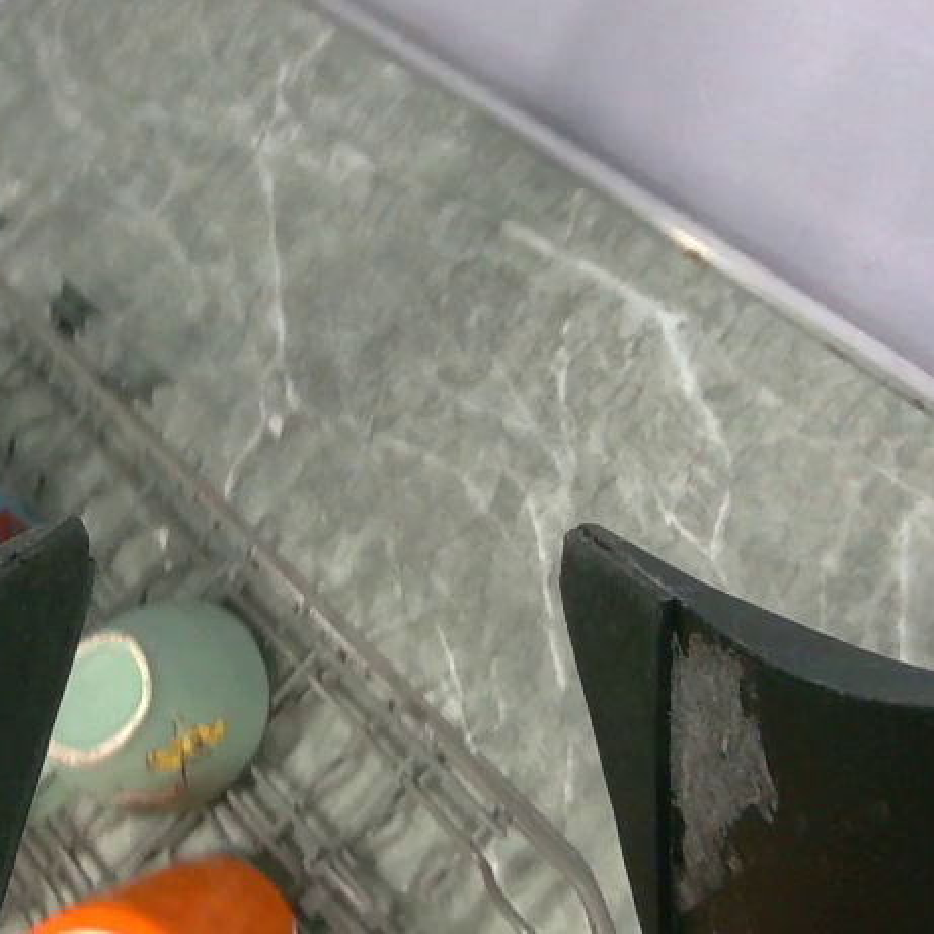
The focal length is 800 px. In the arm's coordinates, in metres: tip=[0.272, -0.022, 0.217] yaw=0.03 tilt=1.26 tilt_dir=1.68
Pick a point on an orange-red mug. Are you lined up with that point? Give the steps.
Orange-red mug: pixel (215, 894)
Spot straight below the gripper: (464, 652)
Error right in the picture ≈ -0.085 m
Error up in the picture ≈ -0.087 m
Picture right, in the arm's axes = (cos(yaw), sin(yaw)) = (cos(0.03), sin(0.03)) = (1.000, 0.030)
Picture up, in the arm's axes = (-sin(yaw), cos(yaw)) = (-0.030, 1.000)
Move = error right * picture right + error up * picture up = -0.085 * (1.000, 0.030) + (-0.087) * (-0.030, 1.000) = (-0.082, -0.090) m
New position = tip + move = (0.272, -0.022) + (-0.082, -0.090) = (0.190, -0.112) m
Distance to move = sqrt((-0.082)^2 + (-0.090)^2) = 0.122 m
Lined up (within 0.02 m)? 0.122 >= 0.02, so no
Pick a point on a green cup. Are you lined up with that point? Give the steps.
Green cup: pixel (163, 720)
Spot straight below the gripper: (464, 652)
Error right in the picture ≈ -0.103 m
Error up in the picture ≈ -0.030 m
Picture right, in the arm's axes = (cos(yaw), sin(yaw)) = (cos(0.03), sin(0.03)) = (1.000, 0.030)
Picture up, in the arm's axes = (-sin(yaw), cos(yaw)) = (-0.030, 1.000)
Move = error right * picture right + error up * picture up = -0.103 * (1.000, 0.030) + (-0.030) * (-0.030, 1.000) = (-0.102, -0.033) m
New position = tip + move = (0.272, -0.022) + (-0.102, -0.033) = (0.170, -0.055) m
Distance to move = sqrt((-0.102)^2 + (-0.033)^2) = 0.107 m
Lined up (within 0.02 m)? 0.107 >= 0.02, so no
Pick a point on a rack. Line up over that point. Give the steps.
Rack: pixel (392, 831)
Spot straight below the gripper: (464, 652)
Error right in the picture ≈ -0.031 m
Error up in the picture ≈ -0.071 m
Picture right, in the arm's axes = (cos(yaw), sin(yaw)) = (cos(0.03), sin(0.03)) = (1.000, 0.030)
Picture up, in the arm's axes = (-sin(yaw), cos(yaw)) = (-0.030, 1.000)
Move = error right * picture right + error up * picture up = -0.031 * (1.000, 0.030) + (-0.071) * (-0.030, 1.000) = (-0.029, -0.072) m
New position = tip + move = (0.272, -0.022) + (-0.029, -0.072) = (0.243, -0.094) m
Distance to move = sqrt((-0.029)^2 + (-0.072)^2) = 0.078 m
Lined up before the move (within 0.02 m)? 0.078 >= 0.02, so no
